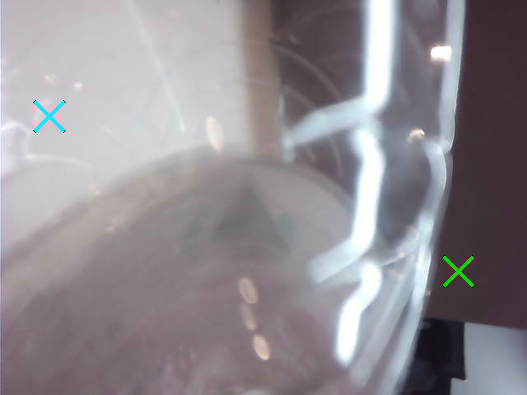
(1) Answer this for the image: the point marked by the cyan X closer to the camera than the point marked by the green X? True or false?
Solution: True.
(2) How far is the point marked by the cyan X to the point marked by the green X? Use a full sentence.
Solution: Measured in 3D, the distance from the point marked by the cyan X to the point marked by the green X is 0.448 metres.
